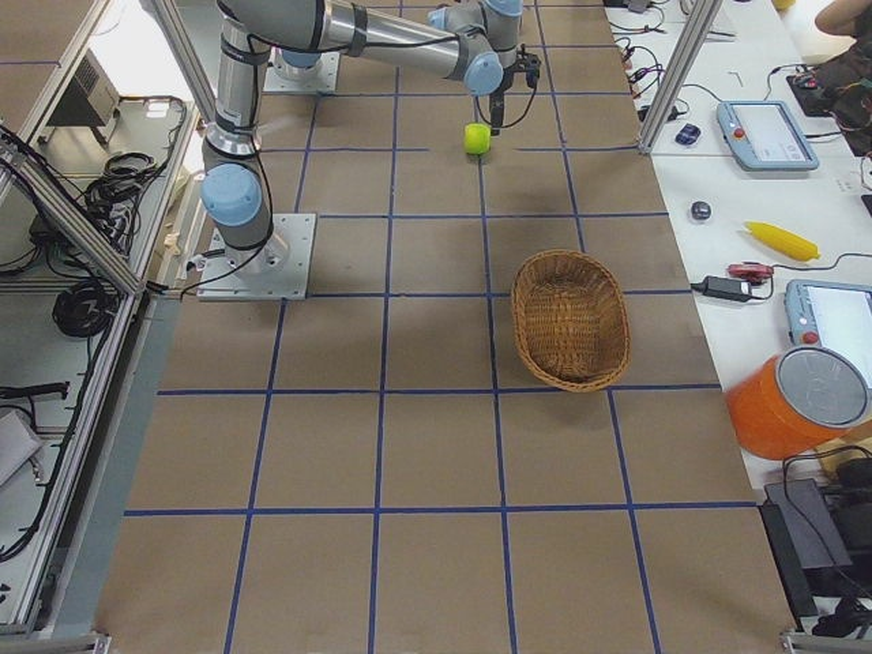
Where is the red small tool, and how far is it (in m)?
(751, 271), 1.273 m
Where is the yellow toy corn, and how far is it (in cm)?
(793, 247), 129.6 cm
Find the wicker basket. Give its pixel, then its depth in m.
(572, 333), 1.111 m
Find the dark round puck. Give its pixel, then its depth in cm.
(699, 210), 138.7 cm
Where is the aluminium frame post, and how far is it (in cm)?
(699, 27), 109.8 cm
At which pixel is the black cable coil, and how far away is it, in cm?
(85, 309), 197.0 cm
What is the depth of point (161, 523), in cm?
93.6
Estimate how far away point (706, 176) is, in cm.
147.0
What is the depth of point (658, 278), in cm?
119.6
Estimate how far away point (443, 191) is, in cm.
134.6
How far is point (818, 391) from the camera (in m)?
0.915
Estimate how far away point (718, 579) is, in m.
0.884
